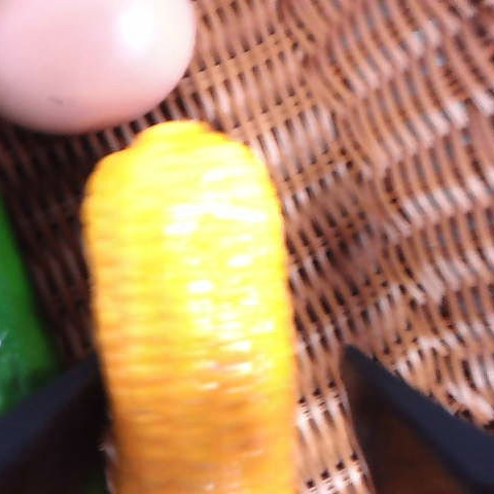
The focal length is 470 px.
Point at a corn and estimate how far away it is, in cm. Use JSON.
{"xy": [181, 216], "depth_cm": 9.5}
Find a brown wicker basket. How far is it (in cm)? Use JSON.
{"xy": [394, 115], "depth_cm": 13.9}
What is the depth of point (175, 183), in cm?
9.7
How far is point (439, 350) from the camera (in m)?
0.152
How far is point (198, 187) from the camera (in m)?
0.098
